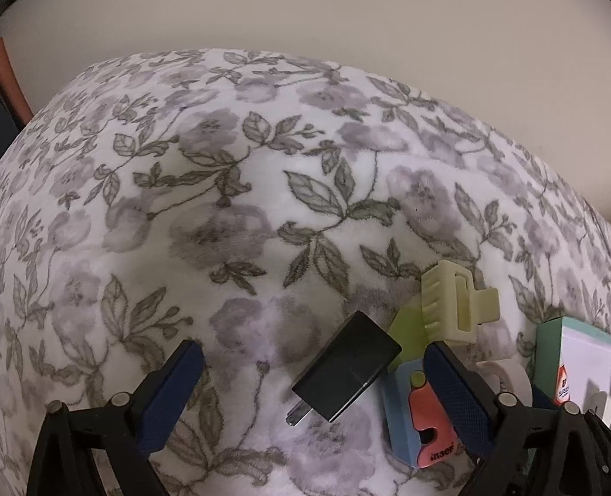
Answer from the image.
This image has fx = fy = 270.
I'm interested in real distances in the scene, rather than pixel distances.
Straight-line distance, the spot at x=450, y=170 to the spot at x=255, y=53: 12.0 inches.
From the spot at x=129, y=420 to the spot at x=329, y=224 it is 6.5 inches.
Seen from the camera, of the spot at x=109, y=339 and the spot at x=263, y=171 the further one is the spot at x=263, y=171.
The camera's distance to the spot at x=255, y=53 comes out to 12.1 inches.
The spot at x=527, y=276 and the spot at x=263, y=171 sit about 9.9 inches from each other.
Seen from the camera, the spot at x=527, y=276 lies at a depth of 7.2 inches.
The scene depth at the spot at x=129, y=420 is 2.2 inches.
